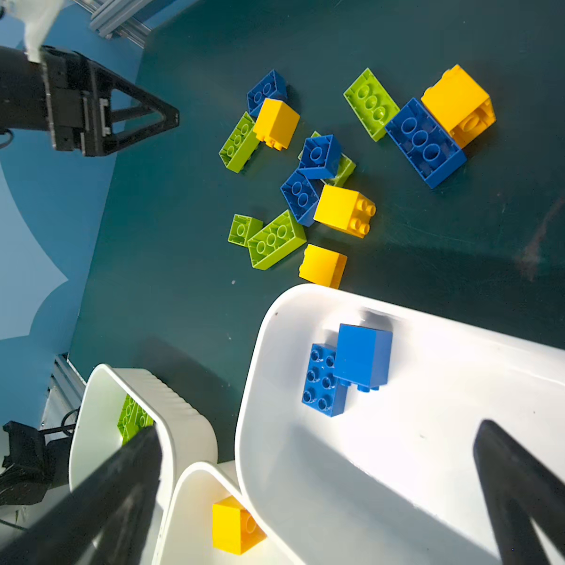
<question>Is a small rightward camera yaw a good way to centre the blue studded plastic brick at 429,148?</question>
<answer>Yes.</answer>
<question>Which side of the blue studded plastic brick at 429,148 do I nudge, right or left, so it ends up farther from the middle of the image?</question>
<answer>Left.</answer>
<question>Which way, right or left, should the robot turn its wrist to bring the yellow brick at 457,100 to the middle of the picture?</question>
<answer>Right.</answer>
